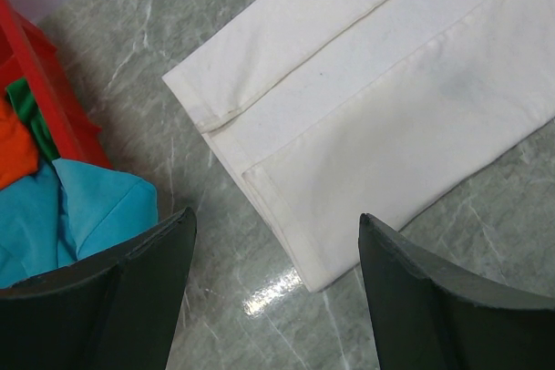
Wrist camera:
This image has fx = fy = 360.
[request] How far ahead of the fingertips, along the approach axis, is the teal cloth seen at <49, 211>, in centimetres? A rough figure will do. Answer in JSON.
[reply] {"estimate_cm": 11}
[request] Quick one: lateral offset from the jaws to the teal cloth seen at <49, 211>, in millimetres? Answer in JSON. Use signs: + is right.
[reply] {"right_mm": -229}
